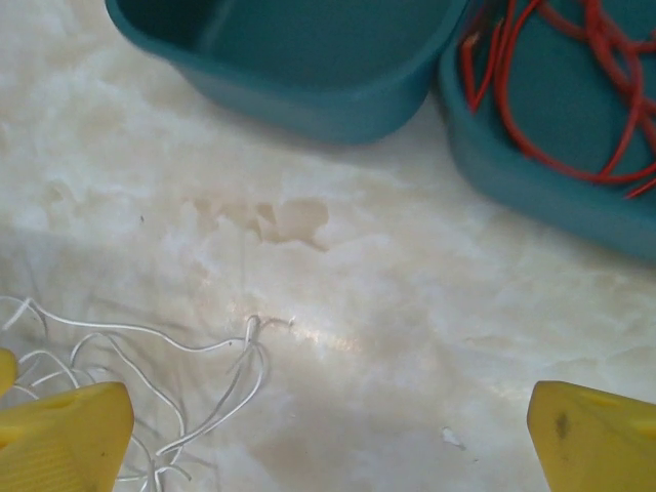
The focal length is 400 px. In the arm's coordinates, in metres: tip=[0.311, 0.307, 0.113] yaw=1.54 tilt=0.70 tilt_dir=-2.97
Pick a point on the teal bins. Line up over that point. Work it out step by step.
Teal bins: pixel (308, 97)
Spot straight below the gripper: (366, 373)
Gap right in the image: about -0.013 m
Gap up in the image: about 0.104 m
Image right, in the arm's axes = (cos(yaw), sin(yaw)) = (cos(1.54), sin(1.54)) = (0.031, 1.000)
Image up, in the arm's axes = (-sin(yaw), cos(yaw)) = (-1.000, 0.031)
Move = gap right * image right + gap up * image up = -0.013 * (0.031, 1.000) + 0.104 * (-1.000, 0.031) = (-0.104, -0.010) m
Target = tip + move = (0.311, 0.307) + (-0.104, -0.010) = (0.207, 0.297) m
Distance to move = sqrt((-0.104)^2 + (-0.010)^2) = 0.104 m
Lined up to begin with (within 0.02 m)? 0.104 >= 0.02, so no
